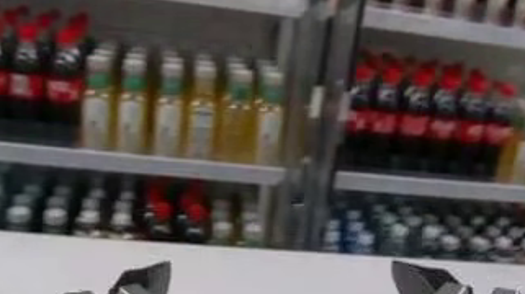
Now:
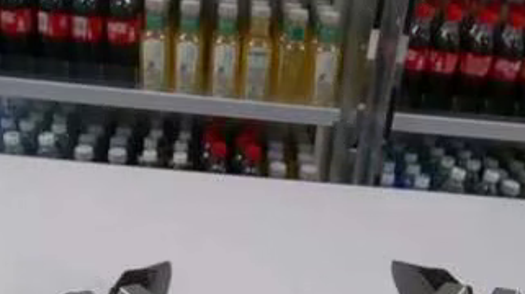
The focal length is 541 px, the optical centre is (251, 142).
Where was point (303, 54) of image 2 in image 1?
[247, 114]
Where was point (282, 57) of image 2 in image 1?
[226, 117]
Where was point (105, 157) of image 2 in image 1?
[42, 219]
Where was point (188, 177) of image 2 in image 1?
[129, 244]
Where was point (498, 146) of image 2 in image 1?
[436, 202]
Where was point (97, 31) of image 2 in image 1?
[37, 89]
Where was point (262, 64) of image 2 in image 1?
[206, 123]
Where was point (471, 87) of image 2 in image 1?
[410, 146]
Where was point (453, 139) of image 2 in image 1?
[394, 196]
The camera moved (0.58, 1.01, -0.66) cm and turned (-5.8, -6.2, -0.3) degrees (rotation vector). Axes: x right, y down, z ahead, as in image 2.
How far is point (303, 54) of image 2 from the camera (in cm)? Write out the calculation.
Same point in image 1: (247, 114)
Lens distortion: small
Corrected for the turn = (247, 114) rotated by (5.8, 6.2, 0.3) degrees = (306, 58)
Parallax in y = 58 - 54 = 4 px, too small to triangulate
Depth ≈ 114.5 cm
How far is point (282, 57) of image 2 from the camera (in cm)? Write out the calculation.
Same point in image 1: (226, 117)
Lens distortion: small
Corrected for the turn = (226, 117) rotated by (5.8, 6.2, 0.3) degrees = (285, 62)
Parallax in y = 62 - 57 = 5 px, too small to triangulate
Depth ≈ 114.5 cm
